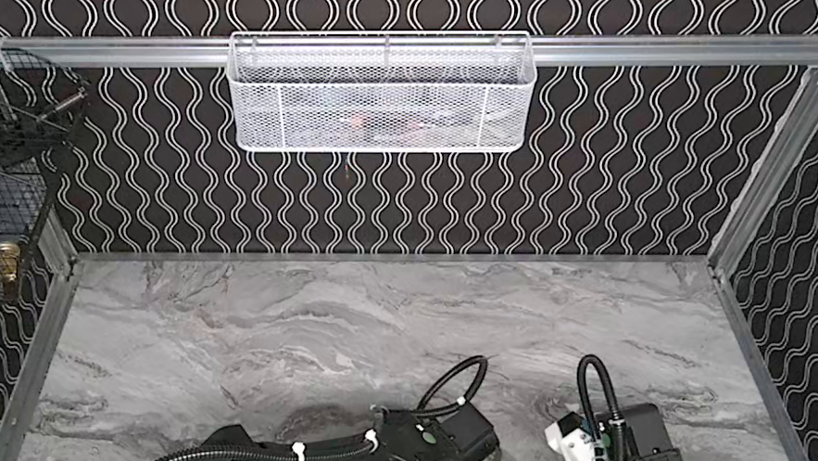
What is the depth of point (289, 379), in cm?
106.5
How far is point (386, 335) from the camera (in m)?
1.119
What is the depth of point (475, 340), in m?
1.110
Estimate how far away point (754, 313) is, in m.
1.179
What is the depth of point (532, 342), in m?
1.113
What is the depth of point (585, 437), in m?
0.821
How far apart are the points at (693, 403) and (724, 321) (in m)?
0.188
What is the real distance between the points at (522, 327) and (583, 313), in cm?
10.9
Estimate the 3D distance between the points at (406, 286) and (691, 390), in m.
0.479
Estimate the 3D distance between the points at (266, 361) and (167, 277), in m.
0.257
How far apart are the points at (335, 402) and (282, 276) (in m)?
0.268
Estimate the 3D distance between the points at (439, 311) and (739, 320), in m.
0.533
